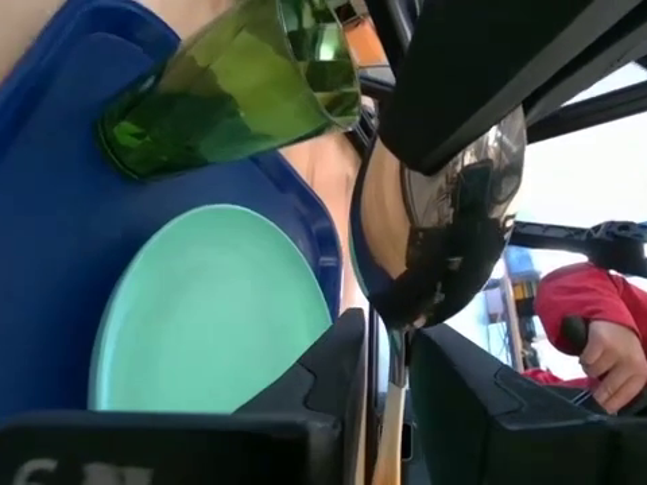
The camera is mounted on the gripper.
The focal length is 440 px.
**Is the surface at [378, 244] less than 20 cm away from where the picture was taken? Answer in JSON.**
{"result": true}

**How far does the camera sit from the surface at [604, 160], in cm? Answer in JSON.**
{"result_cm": 263.8}

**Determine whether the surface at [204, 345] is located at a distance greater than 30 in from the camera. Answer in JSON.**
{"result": false}

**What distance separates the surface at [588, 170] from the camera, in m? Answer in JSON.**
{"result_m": 2.686}

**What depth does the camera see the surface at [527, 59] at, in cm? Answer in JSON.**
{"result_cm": 6.7}

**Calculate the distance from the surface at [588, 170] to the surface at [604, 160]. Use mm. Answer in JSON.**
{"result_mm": 103}

